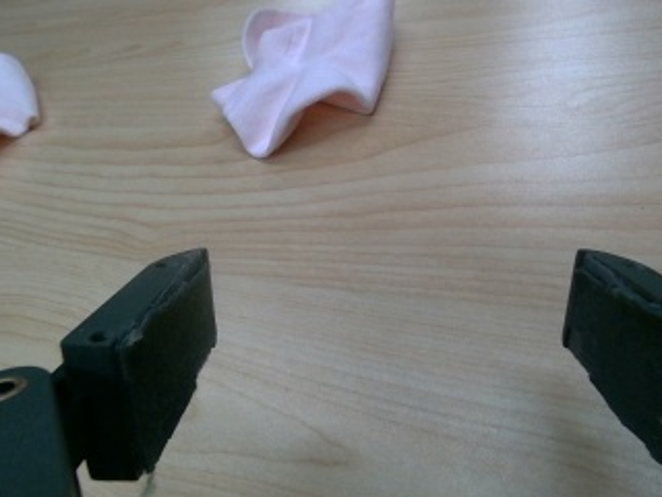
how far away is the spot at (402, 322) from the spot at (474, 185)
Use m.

0.061

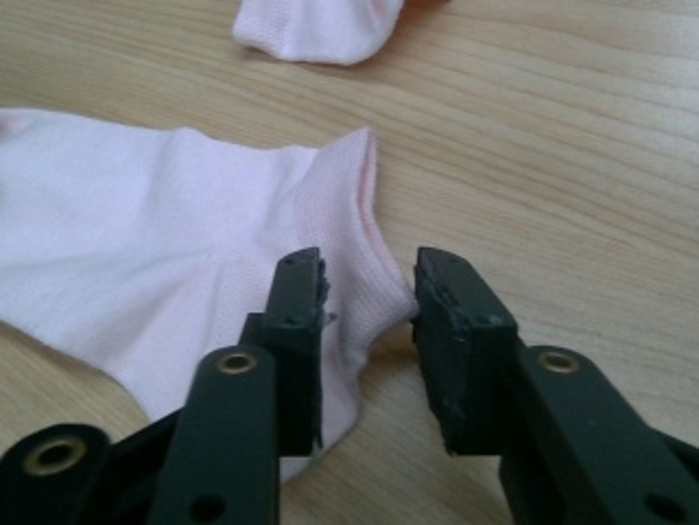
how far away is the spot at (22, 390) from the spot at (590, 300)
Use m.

0.147

